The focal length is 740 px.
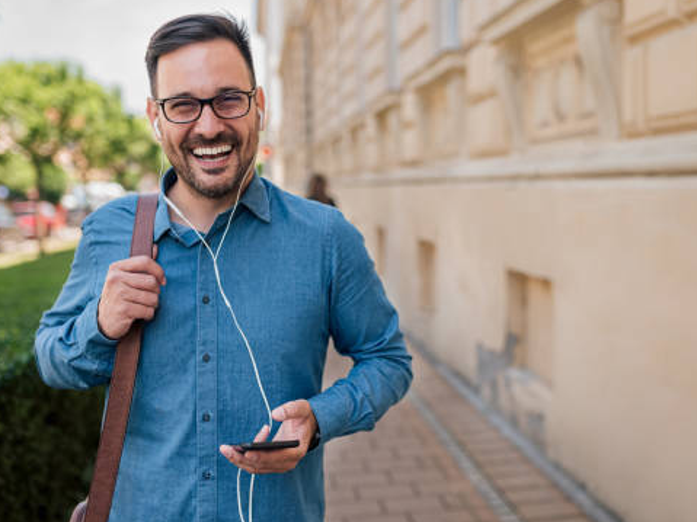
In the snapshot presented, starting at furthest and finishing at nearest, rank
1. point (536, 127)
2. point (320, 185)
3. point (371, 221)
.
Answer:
point (371, 221) > point (320, 185) > point (536, 127)

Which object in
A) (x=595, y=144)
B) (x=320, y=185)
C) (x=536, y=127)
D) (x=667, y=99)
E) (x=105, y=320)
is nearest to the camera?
(x=105, y=320)

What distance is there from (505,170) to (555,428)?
1991 mm

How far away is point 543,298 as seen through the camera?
551 centimetres

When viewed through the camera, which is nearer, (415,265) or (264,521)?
(264,521)

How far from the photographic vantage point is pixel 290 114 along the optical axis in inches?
1331

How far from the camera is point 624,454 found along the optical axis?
392 centimetres

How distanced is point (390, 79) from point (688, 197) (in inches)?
298

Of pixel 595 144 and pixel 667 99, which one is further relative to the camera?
pixel 595 144

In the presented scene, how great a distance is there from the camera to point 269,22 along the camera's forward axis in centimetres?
6386

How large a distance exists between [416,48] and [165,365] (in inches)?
302

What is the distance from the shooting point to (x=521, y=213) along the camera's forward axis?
18.0 feet

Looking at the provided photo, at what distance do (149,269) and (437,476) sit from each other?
3.62 meters

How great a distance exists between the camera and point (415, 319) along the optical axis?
352 inches

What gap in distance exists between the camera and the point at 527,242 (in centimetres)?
538

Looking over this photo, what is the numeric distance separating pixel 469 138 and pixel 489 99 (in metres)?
0.63

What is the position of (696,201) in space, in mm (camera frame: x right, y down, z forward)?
(1519, -261, 3293)

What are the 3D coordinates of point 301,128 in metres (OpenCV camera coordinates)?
(-1.64, -4.66, 26.03)

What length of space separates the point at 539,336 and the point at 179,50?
4.39m

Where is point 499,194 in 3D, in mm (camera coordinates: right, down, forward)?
(1195, -529, 5898)

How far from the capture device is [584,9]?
4.31 m

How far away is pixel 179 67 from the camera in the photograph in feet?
5.67

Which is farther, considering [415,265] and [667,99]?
[415,265]
